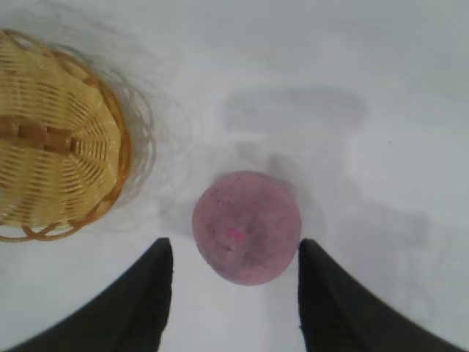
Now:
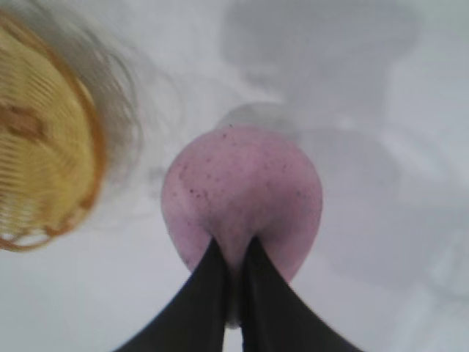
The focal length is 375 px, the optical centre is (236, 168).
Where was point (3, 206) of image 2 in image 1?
[31, 208]
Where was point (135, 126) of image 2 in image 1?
[150, 146]
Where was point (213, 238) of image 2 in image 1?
moved
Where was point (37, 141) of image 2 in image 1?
[68, 155]
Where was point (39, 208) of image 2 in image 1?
[63, 210]
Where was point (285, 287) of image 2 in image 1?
on the gripper
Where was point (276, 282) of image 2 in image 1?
on the gripper
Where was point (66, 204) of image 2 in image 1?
[88, 205]
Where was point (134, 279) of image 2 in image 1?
hidden
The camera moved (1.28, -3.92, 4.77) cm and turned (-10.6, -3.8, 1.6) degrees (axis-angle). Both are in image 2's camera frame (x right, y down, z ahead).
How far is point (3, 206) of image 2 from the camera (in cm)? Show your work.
In image 1: (31, 208)
Lens distortion: small
Without the rotation = (31, 208) rotated by (10.6, 3.8, -1.6) degrees = (63, 143)
Disparity in y = 143 - 206 = -63 px
Pixels from centre = 143 - 168 = -25 px
Depth = (focal length × move down - pixels from centre × move ahead) / disparity = (375 × (-3.92) - (-25) × 4.77) / (-63) = (-1470 - (-119.25)) / (-63) = -1350.75 / (-63) = 21.4 cm
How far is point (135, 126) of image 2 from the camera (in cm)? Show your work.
In image 1: (150, 146)
Lens distortion: small
Without the rotation = (150, 146) rotated by (10.6, 3.8, -1.6) degrees = (172, 78)
Disparity in y = 78 - 126 = -48 px
Pixels from centre = 78 - 168 = -90 px
Depth = (focal length × move down - pixels from centre × move ahead) / disparity = (375 × (-3.92) - (-90) × 4.77) / (-48) = (-1470 - (-429.3)) / (-48) = -1040.7 / (-48) = 21.7 cm
